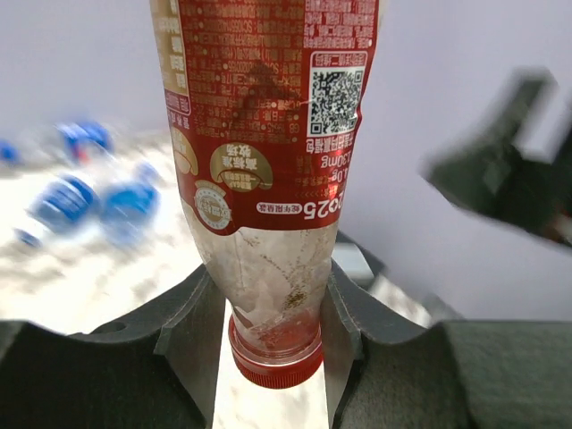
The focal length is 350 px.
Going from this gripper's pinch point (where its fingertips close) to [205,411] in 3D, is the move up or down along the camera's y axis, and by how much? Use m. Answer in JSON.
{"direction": "down", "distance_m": 0.019}

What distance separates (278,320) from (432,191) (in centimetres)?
67.4

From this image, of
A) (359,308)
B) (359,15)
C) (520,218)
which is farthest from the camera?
(520,218)

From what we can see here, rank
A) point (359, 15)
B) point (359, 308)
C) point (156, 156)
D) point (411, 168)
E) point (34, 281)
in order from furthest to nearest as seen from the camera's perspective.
point (156, 156), point (411, 168), point (34, 281), point (359, 308), point (359, 15)

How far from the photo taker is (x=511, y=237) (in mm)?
662

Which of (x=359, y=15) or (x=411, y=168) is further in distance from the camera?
(x=411, y=168)

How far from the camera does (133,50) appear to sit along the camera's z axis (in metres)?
0.656

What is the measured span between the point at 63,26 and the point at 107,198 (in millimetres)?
271

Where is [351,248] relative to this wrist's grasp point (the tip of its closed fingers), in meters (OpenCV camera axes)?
(0.136, 0.043, 0.574)

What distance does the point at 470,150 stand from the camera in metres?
0.200

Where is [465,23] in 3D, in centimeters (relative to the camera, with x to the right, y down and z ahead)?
(29.8, -33.0, 58.5)

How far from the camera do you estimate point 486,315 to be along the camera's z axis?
73.9 cm

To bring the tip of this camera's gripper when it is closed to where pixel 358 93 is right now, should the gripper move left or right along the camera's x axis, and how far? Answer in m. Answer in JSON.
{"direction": "right", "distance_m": 0.021}

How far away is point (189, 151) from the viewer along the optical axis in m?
0.081

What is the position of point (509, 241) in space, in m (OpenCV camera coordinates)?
(0.425, 0.044, 0.667)

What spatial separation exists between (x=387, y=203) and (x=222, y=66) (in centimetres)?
73.2

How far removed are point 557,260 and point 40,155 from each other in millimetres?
951

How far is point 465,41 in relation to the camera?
59.4cm

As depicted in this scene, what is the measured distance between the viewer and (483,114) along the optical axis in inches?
24.30

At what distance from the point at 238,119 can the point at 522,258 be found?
2.479 ft

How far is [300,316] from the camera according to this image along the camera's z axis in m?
0.103

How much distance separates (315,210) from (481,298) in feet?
2.562

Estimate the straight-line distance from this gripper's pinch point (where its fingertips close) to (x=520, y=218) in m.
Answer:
0.172

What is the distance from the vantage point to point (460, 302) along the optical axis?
75.8 centimetres

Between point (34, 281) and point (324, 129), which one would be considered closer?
point (324, 129)

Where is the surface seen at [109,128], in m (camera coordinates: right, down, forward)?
(-0.362, -0.183, 0.701)

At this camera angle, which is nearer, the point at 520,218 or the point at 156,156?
the point at 520,218
